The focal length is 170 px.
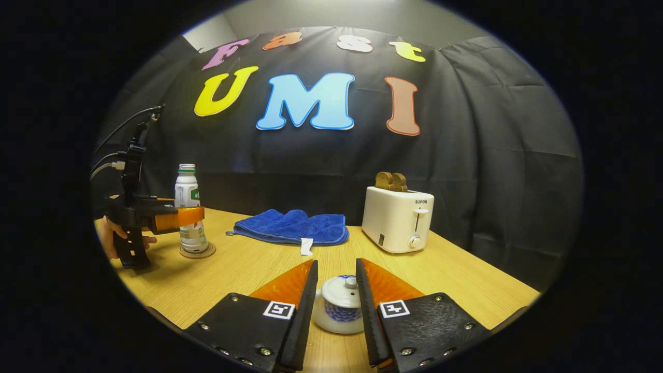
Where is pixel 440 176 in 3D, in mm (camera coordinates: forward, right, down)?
(574, 445, -67)

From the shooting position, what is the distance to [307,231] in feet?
1.362

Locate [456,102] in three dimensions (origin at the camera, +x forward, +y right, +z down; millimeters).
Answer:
(498, 583, -470)

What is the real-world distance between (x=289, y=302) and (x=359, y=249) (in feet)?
1.121

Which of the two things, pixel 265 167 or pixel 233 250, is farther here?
pixel 265 167

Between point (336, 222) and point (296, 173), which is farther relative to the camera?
point (296, 173)

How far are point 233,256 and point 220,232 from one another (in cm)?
15.6

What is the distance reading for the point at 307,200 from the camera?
23.22 inches

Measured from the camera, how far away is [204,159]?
1.811 feet

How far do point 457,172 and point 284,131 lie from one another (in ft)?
2.286

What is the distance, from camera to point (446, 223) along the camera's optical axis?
54.4cm

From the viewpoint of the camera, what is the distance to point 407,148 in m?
0.585

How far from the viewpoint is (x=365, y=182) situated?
1.936 ft

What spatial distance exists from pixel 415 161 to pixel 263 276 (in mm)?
650

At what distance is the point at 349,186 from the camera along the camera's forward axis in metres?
0.589

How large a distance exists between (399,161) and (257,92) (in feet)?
2.221

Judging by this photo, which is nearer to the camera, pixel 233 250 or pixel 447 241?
pixel 233 250

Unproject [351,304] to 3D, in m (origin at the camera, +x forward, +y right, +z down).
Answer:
(0.099, 0.015, 0.100)

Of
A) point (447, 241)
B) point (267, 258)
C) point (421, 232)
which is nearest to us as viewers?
point (267, 258)

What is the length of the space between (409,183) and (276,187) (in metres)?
0.509

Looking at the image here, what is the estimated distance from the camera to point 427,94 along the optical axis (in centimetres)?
55.7

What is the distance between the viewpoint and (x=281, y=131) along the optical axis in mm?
551

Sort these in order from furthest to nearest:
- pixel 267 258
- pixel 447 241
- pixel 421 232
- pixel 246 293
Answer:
pixel 447 241, pixel 421 232, pixel 267 258, pixel 246 293
